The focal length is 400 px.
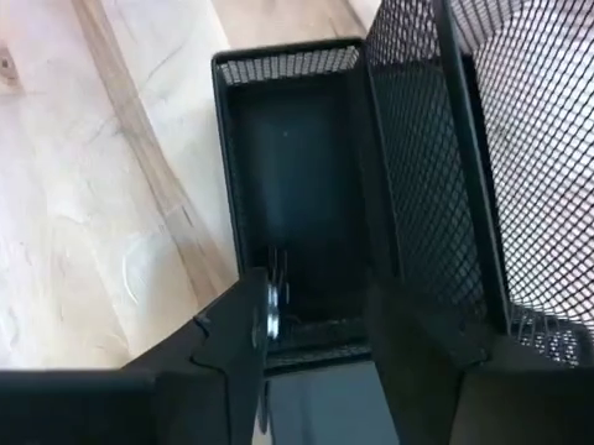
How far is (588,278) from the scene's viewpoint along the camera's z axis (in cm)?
17.6

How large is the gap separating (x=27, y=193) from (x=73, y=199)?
0.020 meters

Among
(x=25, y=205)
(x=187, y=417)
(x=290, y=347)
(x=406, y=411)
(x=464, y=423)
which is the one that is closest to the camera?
(x=187, y=417)

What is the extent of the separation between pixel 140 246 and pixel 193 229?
0.078 feet

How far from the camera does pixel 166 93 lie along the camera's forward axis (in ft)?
0.555

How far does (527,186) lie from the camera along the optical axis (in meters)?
0.177

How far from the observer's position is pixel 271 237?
0.167 meters

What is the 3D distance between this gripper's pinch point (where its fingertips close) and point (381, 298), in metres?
0.020

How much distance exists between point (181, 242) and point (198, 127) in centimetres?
4.9

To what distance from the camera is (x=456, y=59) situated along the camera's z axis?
84 mm

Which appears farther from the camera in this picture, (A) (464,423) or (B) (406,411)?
(B) (406,411)

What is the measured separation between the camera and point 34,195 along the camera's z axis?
0.545 ft

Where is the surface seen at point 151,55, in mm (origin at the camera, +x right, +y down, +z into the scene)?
(-62, -72, 169)

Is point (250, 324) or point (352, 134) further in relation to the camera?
point (352, 134)

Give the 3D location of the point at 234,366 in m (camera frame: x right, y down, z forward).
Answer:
(-0.010, 0.023, 0.063)

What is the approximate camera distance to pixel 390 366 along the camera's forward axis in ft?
0.294

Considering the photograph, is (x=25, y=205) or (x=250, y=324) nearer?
(x=250, y=324)

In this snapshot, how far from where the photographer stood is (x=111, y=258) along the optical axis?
6.60 inches

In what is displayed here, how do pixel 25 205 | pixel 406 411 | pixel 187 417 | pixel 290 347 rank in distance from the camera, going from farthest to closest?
pixel 25 205 > pixel 290 347 > pixel 406 411 > pixel 187 417

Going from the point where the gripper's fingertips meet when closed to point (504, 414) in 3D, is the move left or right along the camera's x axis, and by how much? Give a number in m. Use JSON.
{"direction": "right", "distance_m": 0.020}

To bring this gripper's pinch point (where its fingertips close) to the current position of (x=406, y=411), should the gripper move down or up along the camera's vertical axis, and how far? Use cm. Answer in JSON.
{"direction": "down", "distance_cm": 2.1}

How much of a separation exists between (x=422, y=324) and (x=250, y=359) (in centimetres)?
3.3

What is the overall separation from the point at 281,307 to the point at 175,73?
0.108 m

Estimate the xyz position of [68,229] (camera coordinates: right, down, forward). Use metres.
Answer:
(-0.097, 0.003, 0.167)

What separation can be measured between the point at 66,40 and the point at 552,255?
229mm

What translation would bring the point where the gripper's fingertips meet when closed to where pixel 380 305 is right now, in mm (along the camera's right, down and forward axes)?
(12, 2, -15)

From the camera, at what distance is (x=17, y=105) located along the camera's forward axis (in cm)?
16.6
